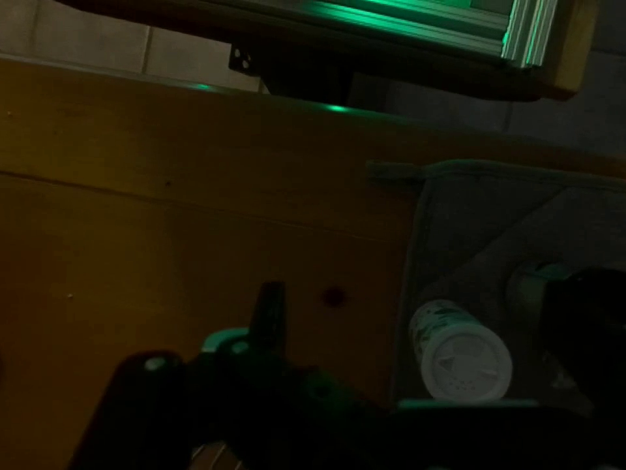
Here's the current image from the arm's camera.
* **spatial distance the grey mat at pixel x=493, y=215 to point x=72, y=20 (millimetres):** 1200
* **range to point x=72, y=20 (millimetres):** 1156
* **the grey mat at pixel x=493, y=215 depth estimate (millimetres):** 304
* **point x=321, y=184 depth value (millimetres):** 322
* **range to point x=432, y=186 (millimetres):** 307
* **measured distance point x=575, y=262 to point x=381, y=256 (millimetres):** 122
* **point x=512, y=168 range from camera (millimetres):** 301
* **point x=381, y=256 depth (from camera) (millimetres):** 318
